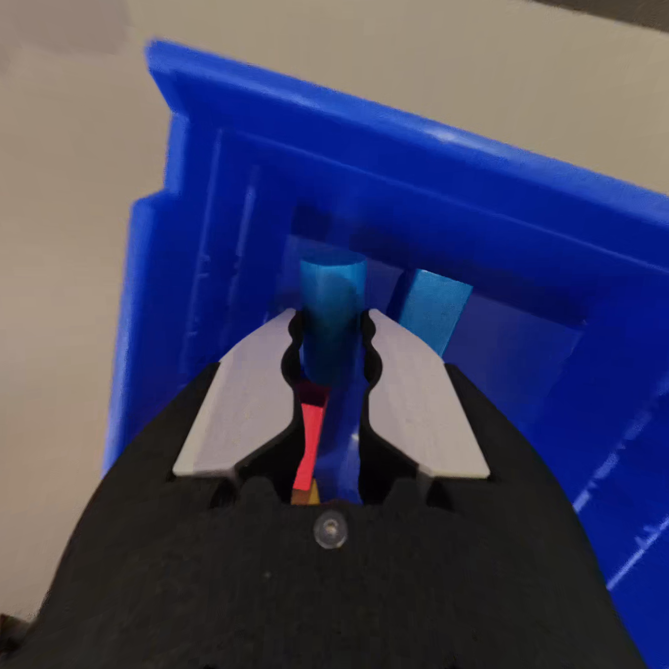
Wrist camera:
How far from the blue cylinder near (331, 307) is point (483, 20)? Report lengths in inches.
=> 6 inches or so.
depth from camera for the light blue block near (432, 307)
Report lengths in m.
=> Looks like 0.14 meters.
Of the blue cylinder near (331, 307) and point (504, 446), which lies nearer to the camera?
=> Point (504, 446).
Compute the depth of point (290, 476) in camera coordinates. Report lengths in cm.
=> The depth is 8 centimeters.
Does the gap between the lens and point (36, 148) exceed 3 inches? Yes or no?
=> yes
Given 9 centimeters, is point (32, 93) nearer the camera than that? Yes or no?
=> no
